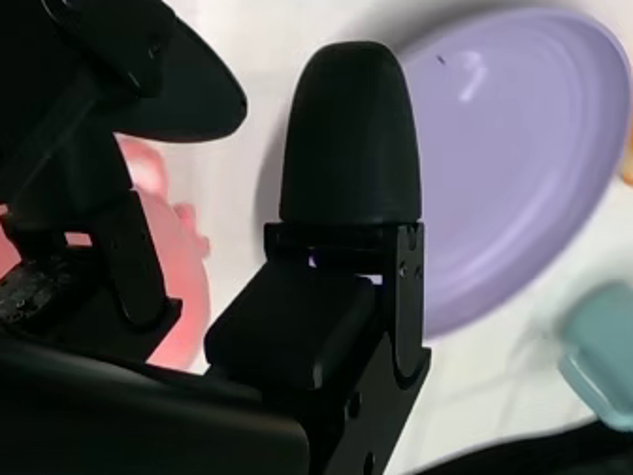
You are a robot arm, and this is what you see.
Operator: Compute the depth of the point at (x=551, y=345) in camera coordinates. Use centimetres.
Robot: About 53.9 centimetres.
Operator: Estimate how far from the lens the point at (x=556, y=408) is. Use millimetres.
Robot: About 612 millimetres.
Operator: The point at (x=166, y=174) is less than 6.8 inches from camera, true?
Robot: No.
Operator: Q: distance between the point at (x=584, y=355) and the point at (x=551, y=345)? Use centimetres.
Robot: About 3.7 centimetres.
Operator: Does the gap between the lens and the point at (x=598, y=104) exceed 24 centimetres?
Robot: Yes.
